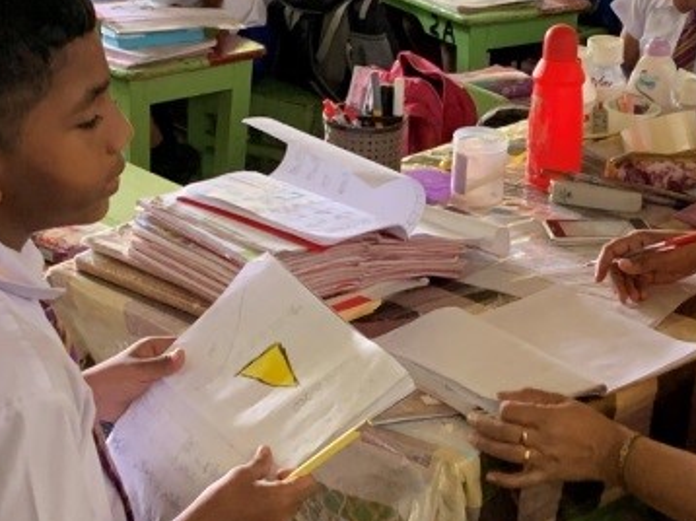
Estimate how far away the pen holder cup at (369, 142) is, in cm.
228.9
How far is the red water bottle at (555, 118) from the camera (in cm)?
231.6
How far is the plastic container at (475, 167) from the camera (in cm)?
224.0
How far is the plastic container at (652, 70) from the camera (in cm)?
254.1
